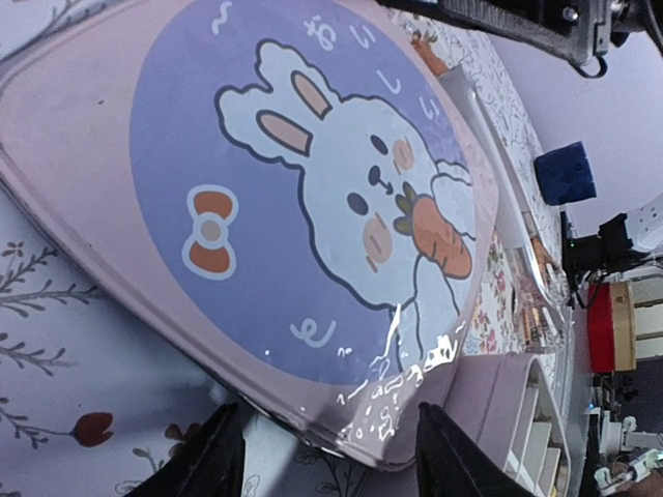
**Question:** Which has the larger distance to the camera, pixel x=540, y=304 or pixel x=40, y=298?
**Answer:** pixel x=540, y=304

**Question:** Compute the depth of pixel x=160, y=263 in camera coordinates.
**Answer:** 7.6 cm

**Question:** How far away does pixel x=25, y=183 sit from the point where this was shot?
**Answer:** 6.0 cm

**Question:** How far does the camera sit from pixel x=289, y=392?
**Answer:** 9.0 cm

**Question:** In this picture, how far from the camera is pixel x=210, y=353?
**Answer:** 7.9 cm

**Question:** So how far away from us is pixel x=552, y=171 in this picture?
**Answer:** 44.5 cm

